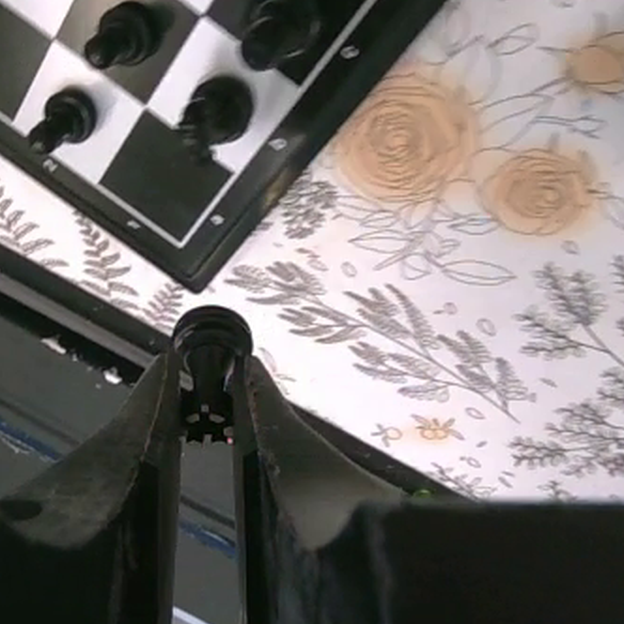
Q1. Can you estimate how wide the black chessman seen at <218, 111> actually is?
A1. Around 1.6 cm

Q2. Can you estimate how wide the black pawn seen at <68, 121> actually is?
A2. Around 1.4 cm

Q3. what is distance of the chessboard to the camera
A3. Around 19.3 cm

